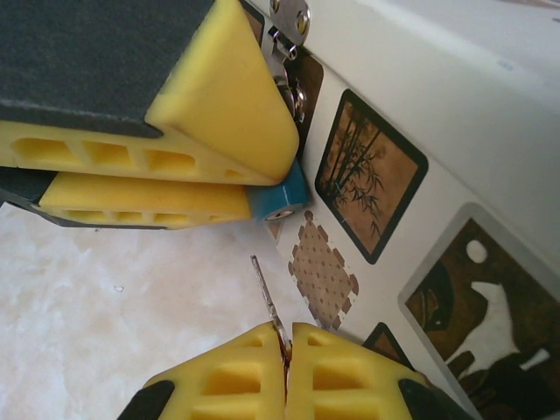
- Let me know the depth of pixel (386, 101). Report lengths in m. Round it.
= 0.06
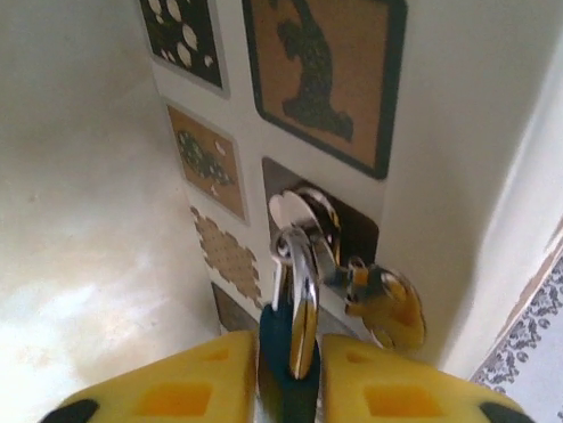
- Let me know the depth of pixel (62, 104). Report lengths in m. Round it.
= 0.09
